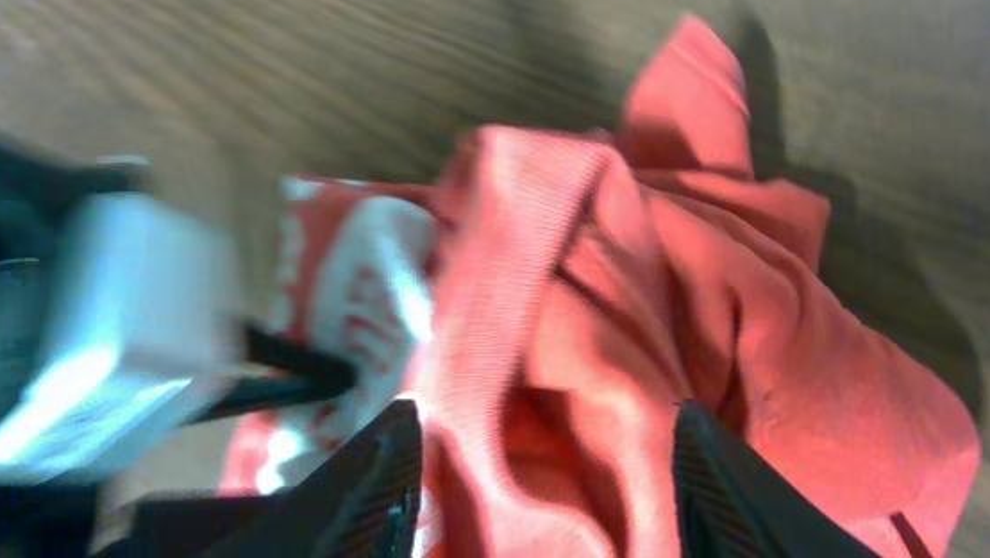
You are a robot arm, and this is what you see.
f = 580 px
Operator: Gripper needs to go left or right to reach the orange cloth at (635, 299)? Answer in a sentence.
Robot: From the hand's current position, the orange cloth at (635, 299) is to the right.
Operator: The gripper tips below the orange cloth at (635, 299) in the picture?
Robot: Yes.
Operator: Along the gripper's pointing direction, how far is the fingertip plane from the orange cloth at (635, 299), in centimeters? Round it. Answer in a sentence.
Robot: Counting only the direction the gripper points, the orange cloth at (635, 299) is ahead of the jaw tips by 6 cm.
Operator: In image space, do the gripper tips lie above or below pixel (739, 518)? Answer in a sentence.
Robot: The gripper tips appear above pixel (739, 518) in the photo.
